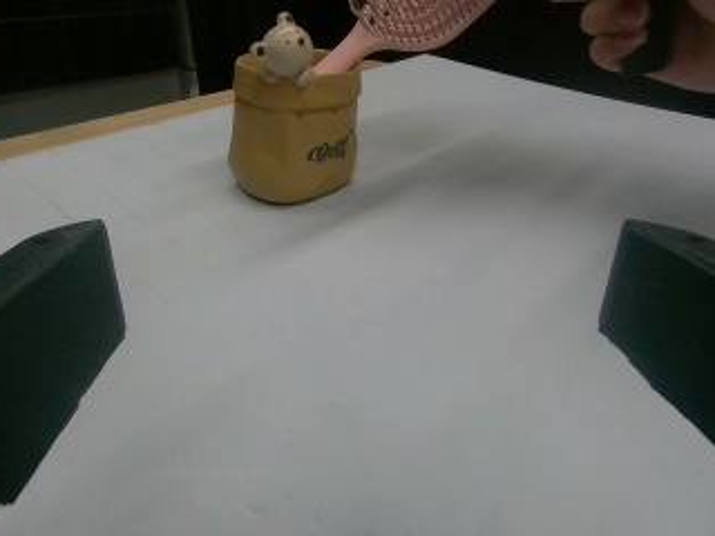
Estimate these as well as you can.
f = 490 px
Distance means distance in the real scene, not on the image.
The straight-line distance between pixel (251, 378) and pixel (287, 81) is 6.4 in.
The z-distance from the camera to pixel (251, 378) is 7.4 in.
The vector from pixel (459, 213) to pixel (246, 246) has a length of 5.3 in.
